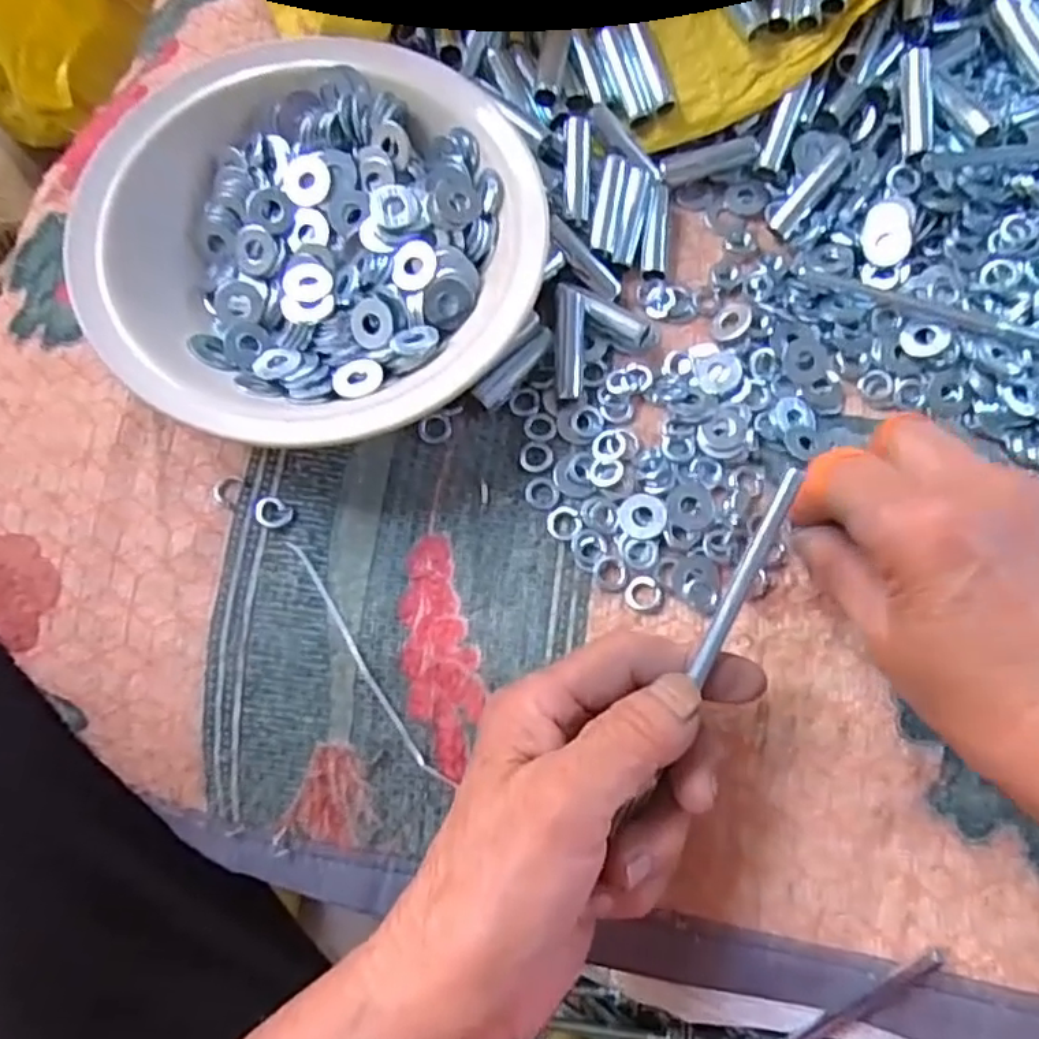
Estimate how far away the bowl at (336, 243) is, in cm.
30.2
